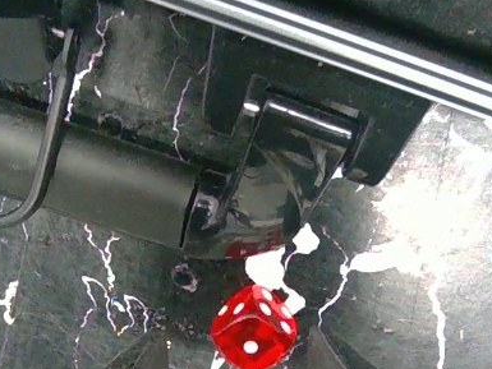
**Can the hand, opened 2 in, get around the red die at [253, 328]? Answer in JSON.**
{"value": true}

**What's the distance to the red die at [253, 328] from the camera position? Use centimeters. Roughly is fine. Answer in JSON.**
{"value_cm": 15}

